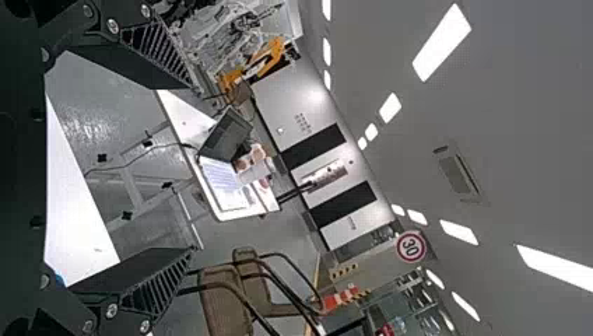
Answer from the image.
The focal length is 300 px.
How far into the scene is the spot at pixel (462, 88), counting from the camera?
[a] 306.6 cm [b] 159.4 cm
a
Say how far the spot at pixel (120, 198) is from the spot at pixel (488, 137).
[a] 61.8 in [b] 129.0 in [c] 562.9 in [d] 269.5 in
b
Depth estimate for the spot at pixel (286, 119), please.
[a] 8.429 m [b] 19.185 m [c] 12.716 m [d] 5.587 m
a
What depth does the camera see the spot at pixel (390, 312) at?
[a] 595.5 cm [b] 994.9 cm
b
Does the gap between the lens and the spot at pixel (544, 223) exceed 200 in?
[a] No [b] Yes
a
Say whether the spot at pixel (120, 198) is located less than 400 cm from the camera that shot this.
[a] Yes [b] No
a
